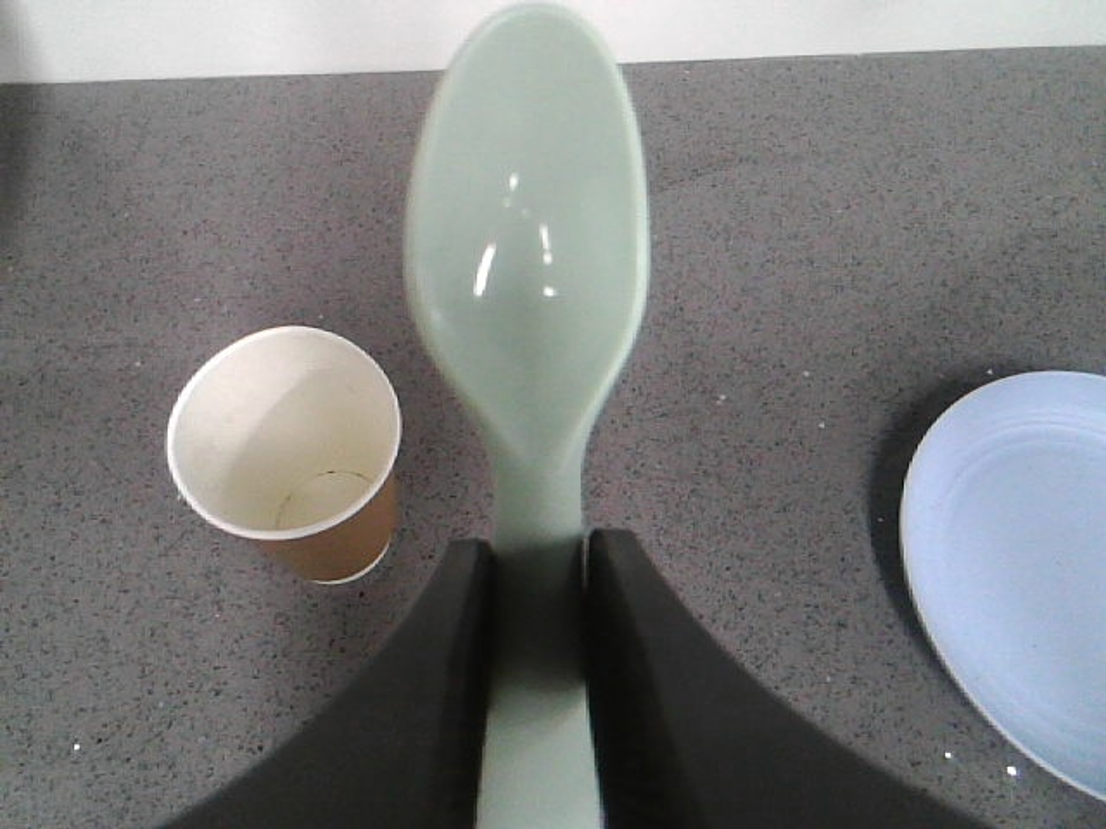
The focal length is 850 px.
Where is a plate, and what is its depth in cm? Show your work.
Position in the image: (1020, 560)
Edges: (1002, 379), (1002, 733)
Apparent span = 733 - 379 = 354 px
True span ≈ 18.6 cm
Distance from the camera = focal length · true span / apparent span = 850 · 18.6 / 354 = 44.7 cm
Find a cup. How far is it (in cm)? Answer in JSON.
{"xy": [289, 449], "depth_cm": 41.9}
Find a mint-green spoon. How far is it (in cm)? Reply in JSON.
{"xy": [527, 278], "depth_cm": 12.1}
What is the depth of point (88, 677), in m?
0.406
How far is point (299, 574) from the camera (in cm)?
40.3
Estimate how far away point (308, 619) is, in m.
0.423
